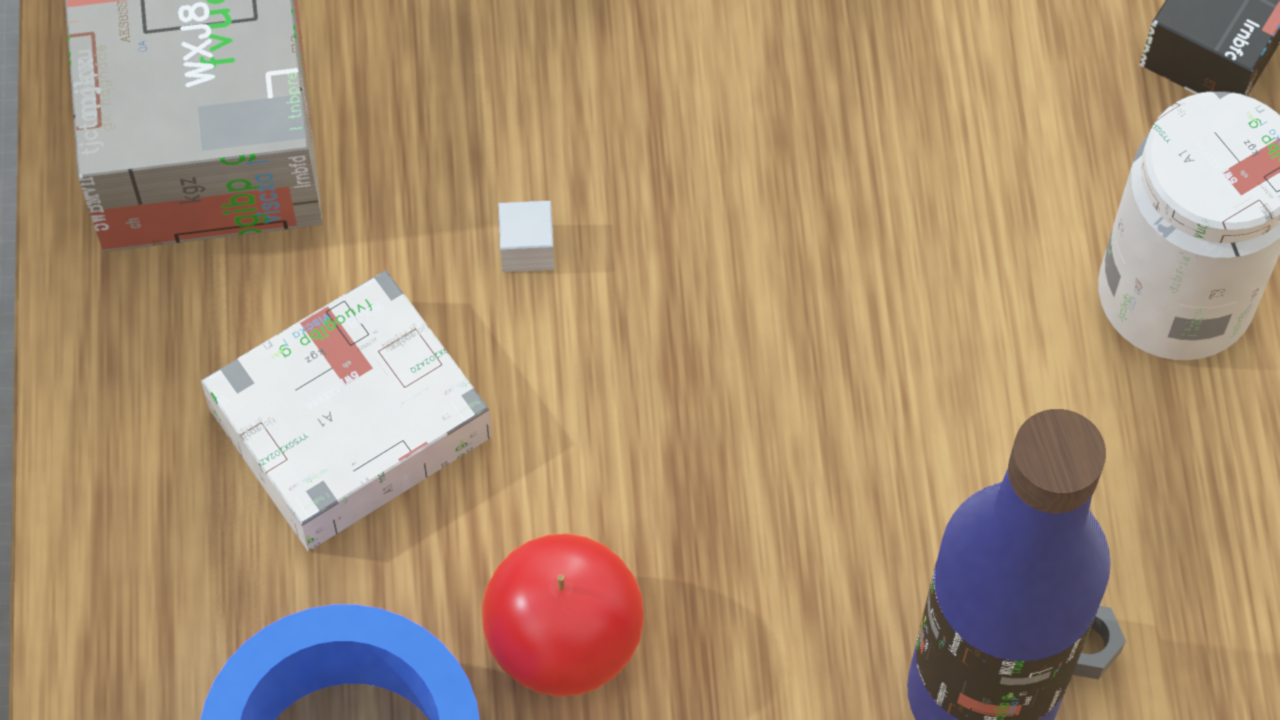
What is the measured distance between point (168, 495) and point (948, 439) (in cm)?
31.8

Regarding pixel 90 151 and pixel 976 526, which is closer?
pixel 976 526

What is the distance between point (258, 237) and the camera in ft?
4.16

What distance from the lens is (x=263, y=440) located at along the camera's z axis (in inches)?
47.06

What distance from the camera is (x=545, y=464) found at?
122.4cm

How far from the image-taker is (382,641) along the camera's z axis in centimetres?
113.9

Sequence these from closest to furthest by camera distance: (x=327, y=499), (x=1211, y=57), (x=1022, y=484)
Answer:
(x=1022, y=484)
(x=327, y=499)
(x=1211, y=57)

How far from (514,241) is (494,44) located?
0.11 m

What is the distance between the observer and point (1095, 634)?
119.3 cm

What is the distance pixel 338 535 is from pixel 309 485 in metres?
0.03

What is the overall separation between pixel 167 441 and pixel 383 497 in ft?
0.31

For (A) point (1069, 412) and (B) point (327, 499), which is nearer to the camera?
(A) point (1069, 412)

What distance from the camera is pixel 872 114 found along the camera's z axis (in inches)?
51.02

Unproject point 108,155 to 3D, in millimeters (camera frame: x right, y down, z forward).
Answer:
(-214, -82, 1210)

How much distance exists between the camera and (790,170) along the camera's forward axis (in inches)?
50.54

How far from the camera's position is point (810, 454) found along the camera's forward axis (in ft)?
4.02

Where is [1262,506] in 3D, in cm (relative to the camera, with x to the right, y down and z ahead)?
(25.2, 5.9, 121.7)
